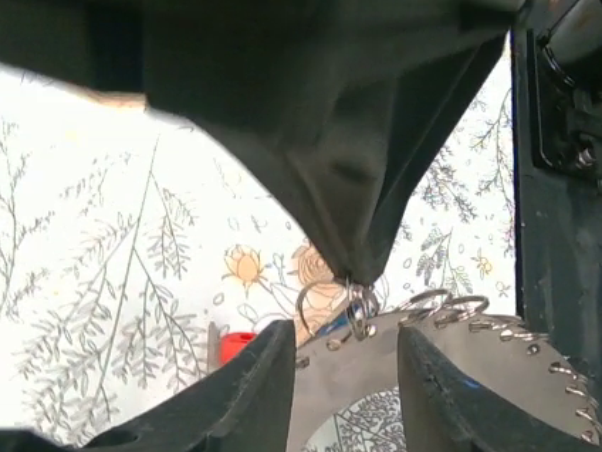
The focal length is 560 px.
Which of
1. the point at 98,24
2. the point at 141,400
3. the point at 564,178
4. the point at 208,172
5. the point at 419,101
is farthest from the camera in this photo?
the point at 564,178

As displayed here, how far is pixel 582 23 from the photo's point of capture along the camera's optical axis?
14.29 inches

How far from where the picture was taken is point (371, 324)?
6.37 inches

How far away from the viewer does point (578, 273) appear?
1.068ft

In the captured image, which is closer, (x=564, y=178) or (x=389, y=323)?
(x=389, y=323)

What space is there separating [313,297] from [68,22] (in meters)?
0.215

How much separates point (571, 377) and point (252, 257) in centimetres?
15.3

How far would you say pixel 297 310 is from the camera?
26.3 centimetres

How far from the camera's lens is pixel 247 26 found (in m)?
0.055

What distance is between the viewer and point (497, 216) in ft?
1.067

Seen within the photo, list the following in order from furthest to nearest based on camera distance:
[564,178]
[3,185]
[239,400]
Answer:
[564,178] → [3,185] → [239,400]

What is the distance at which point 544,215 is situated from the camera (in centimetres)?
33.9

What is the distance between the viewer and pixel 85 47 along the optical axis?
2.58 inches

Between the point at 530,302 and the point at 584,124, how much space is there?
0.490 feet

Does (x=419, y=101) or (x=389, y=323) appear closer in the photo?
(x=419, y=101)

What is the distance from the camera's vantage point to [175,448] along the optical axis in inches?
2.62

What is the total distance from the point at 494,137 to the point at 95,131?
0.235m

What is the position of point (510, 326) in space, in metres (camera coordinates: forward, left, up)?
(0.170, -0.066, -0.032)

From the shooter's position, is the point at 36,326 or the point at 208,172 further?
the point at 208,172

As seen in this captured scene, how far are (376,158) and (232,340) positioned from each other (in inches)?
6.75

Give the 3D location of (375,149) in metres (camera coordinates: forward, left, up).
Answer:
(0.089, -0.012, 0.012)

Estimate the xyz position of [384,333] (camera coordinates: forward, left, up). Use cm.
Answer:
(16.3, -2.5, -3.2)
